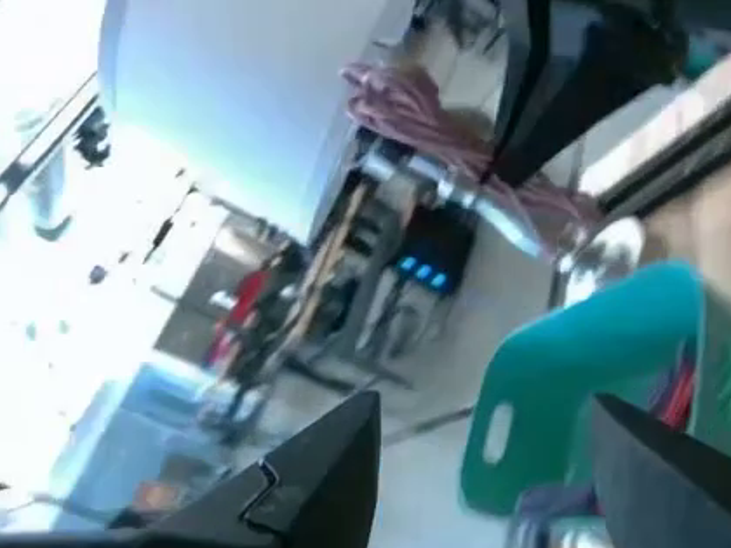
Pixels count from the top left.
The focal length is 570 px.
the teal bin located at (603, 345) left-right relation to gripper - right
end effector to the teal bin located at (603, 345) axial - 39.9 cm
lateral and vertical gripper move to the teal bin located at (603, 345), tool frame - right 14.1 cm, down 15.2 cm
